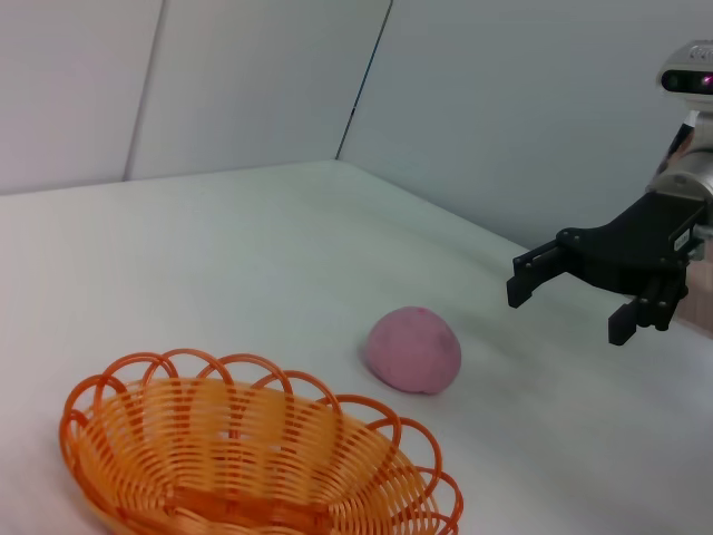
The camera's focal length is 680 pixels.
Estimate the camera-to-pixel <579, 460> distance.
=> 45.8 cm
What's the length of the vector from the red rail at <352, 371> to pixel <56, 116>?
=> Can't see any red rail
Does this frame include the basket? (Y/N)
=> Y
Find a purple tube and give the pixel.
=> Not in frame
